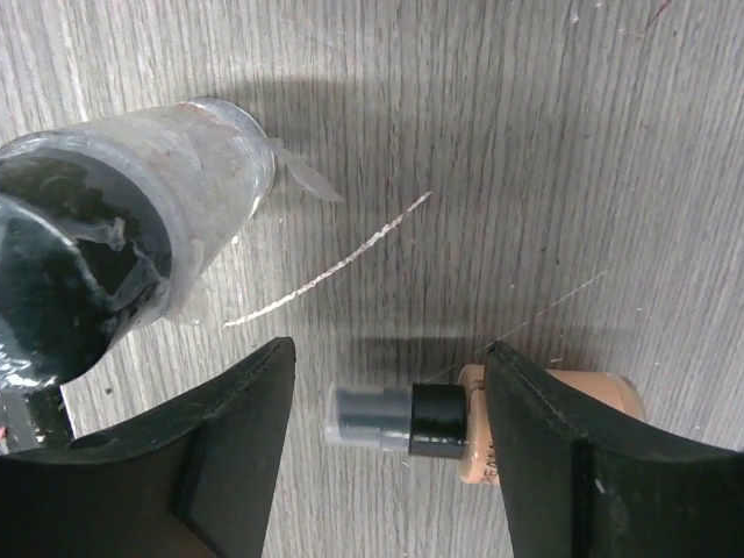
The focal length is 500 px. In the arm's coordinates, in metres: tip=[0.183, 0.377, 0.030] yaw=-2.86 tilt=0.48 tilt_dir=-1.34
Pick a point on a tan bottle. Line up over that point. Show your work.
Tan bottle: pixel (424, 419)
Where the gripper would land: (385, 318)
Error right in the image ≈ 0.011 m
Error up in the image ≈ -0.018 m
Image right, in the arm's axes = (cos(yaw), sin(yaw)) = (cos(-2.86), sin(-2.86)) = (-0.961, -0.278)
Image up, in the arm's axes = (-sin(yaw), cos(yaw)) = (0.278, -0.961)
Move = error right × image right + error up × image up = 0.011 × (-0.961, -0.278) + (-0.018) × (0.278, -0.961) = (-0.016, 0.014) m
New position = tip + move = (0.183, 0.377) + (-0.016, 0.014) = (0.167, 0.391) m
Length of the move = √((-0.016)² + 0.014²) = 0.021 m
Lined up to begin with (within 0.02 m)? 0.021 ≥ 0.02, so no
